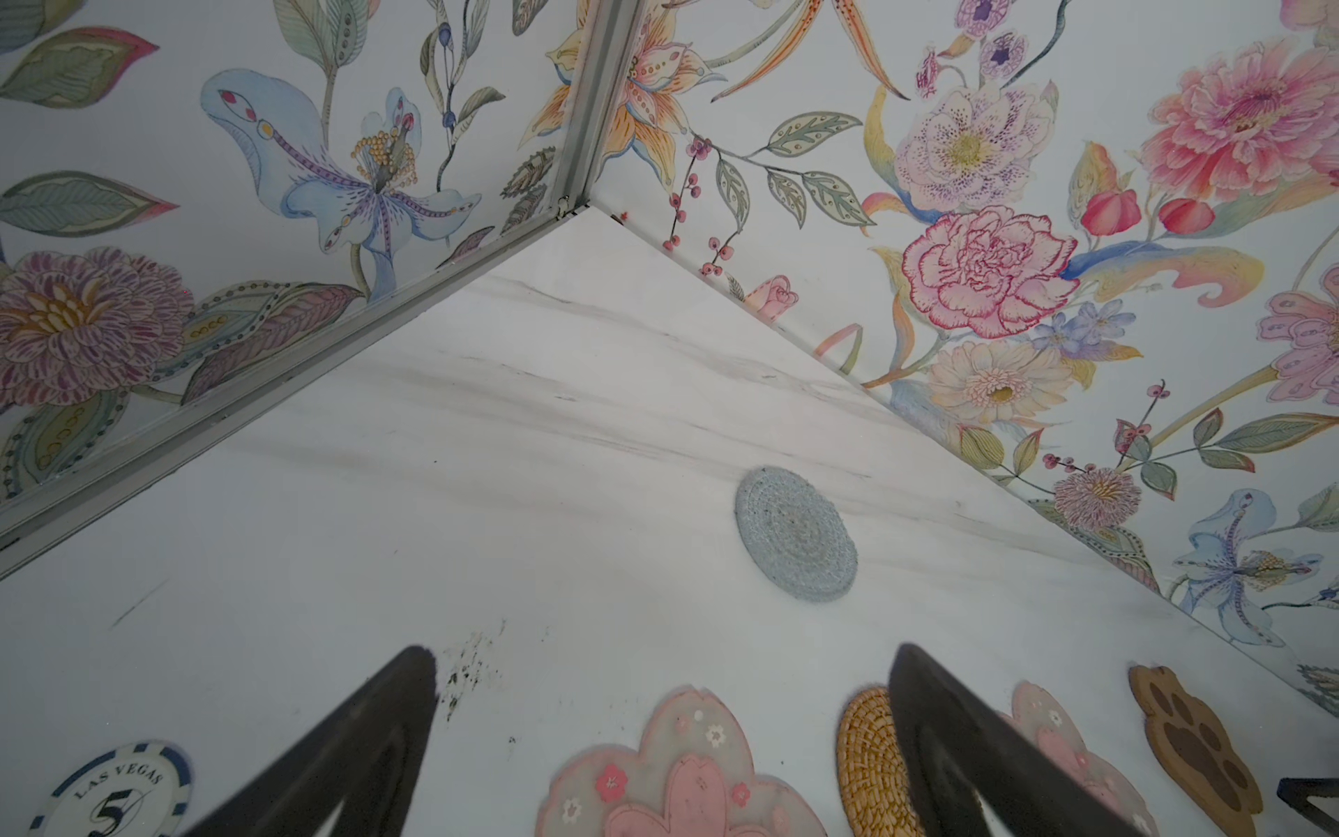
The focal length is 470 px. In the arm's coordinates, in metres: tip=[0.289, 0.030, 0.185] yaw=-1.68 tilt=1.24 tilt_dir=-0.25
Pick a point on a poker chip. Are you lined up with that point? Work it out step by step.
Poker chip: at (127, 794)
Spot straight below the gripper: (507, 789)
Gap right in the image: about -0.133 m
Gap up in the image: about -0.006 m
Image right, in the arm's axes = (cos(yaw), sin(yaw)) = (cos(-1.68), sin(-1.68)) = (-0.109, -0.994)
Image up, in the arm's axes = (-sin(yaw), cos(yaw)) = (0.994, -0.109)
Move = gap right * image right + gap up * image up = -0.133 * (-0.109, -0.994) + (-0.006) * (0.994, -0.109) = (0.009, 0.133) m
New position = tip + move = (0.289, 0.030) + (0.009, 0.133) = (0.298, 0.163) m
Distance to move = sqrt(0.009^2 + 0.133^2) = 0.133 m
Lined up (within 0.02 m)? 0.133 >= 0.02, so no
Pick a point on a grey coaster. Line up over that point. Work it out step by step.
Grey coaster: at (792, 530)
Spot straight below the gripper: (507, 789)
Gap right in the image: about 0.191 m
Gap up in the image: about 0.162 m
Image right, in the arm's axes = (cos(yaw), sin(yaw)) = (cos(-1.68), sin(-1.68)) = (-0.109, -0.994)
Image up, in the arm's axes = (-sin(yaw), cos(yaw)) = (0.994, -0.109)
Move = gap right * image right + gap up * image up = 0.191 * (-0.109, -0.994) + 0.162 * (0.994, -0.109) = (0.140, -0.208) m
New position = tip + move = (0.289, 0.030) + (0.140, -0.208) = (0.429, -0.178) m
Distance to move = sqrt(0.140^2 + (-0.208)^2) = 0.251 m
Already lined up (within 0.02 m)? 0.251 >= 0.02, so no
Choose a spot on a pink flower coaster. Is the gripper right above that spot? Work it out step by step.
Pink flower coaster: at (681, 789)
Spot straight below the gripper: (507, 789)
Gap right in the image: about 0.087 m
Gap up in the image: about 0.004 m
Image right, in the arm's axes = (cos(yaw), sin(yaw)) = (cos(-1.68), sin(-1.68)) = (-0.109, -0.994)
Image up, in the arm's axes = (-sin(yaw), cos(yaw)) = (0.994, -0.109)
Move = gap right * image right + gap up * image up = 0.087 * (-0.109, -0.994) + 0.004 * (0.994, -0.109) = (-0.006, -0.087) m
New position = tip + move = (0.289, 0.030) + (-0.006, -0.087) = (0.283, -0.057) m
Distance to move = sqrt((-0.006)^2 + (-0.087)^2) = 0.087 m
Lined up (within 0.02 m)? 0.087 >= 0.02, so no
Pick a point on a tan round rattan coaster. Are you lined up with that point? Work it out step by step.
Tan round rattan coaster: at (872, 768)
Spot straight below the gripper: (507, 789)
Gap right in the image: about 0.214 m
Gap up in the image: about 0.015 m
Image right, in the arm's axes = (cos(yaw), sin(yaw)) = (cos(-1.68), sin(-1.68)) = (-0.109, -0.994)
Image up, in the arm's axes = (-sin(yaw), cos(yaw)) = (0.994, -0.109)
Move = gap right * image right + gap up * image up = 0.214 * (-0.109, -0.994) + 0.015 * (0.994, -0.109) = (-0.008, -0.214) m
New position = tip + move = (0.289, 0.030) + (-0.008, -0.214) = (0.281, -0.184) m
Distance to move = sqrt((-0.008)^2 + (-0.214)^2) = 0.214 m
Lined up (within 0.02 m)? 0.214 >= 0.02, so no
